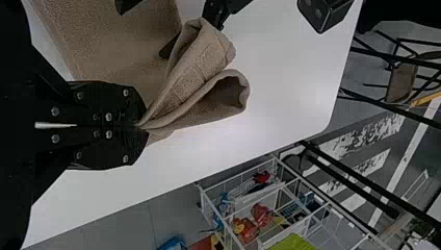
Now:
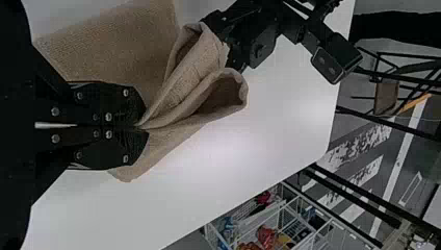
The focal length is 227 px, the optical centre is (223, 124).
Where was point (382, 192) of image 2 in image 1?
[385, 185]
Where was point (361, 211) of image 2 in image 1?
[362, 203]
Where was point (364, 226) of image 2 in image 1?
[363, 217]
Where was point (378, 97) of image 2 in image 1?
[391, 85]
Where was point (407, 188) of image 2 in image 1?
[411, 184]
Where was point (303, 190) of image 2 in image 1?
[304, 174]
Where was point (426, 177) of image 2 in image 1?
[433, 176]
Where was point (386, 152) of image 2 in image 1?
[394, 146]
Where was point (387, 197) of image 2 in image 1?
[390, 190]
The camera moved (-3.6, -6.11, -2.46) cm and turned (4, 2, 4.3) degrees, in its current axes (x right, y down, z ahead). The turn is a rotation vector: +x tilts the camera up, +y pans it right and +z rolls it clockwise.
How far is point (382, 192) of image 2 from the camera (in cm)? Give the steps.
In image 1: (385, 185)
Lens distortion: small
With the camera's turn undone = (385, 185) rotated by (-4, -2, -4.3) degrees = (381, 189)
Shift in y = 189 − 192 = -3 px, too small to triangulate
Estimated depth ≈ 462.3 cm
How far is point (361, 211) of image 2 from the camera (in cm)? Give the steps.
In image 1: (362, 203)
Lens distortion: small
With the camera's turn undone = (362, 203) rotated by (-4, -2, -4.3) degrees = (361, 209)
Shift in y = 209 − 211 = -2 px, too small to triangulate
Estimated depth ≈ 429.7 cm
